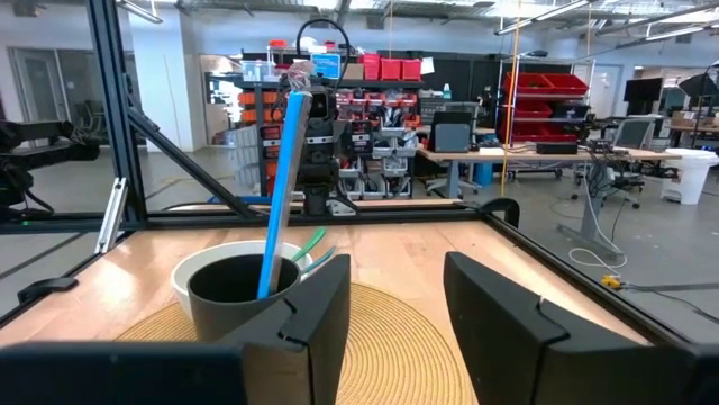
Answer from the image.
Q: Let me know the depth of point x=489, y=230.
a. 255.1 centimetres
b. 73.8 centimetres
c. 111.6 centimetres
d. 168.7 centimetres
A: b
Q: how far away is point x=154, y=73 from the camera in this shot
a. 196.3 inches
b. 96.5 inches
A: a
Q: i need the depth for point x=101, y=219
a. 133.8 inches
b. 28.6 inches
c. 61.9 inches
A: b
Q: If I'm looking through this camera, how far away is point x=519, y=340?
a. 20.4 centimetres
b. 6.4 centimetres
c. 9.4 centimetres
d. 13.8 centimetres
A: b
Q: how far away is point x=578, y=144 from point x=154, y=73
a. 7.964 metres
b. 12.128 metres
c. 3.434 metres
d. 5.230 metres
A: d
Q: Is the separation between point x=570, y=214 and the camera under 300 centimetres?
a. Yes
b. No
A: b
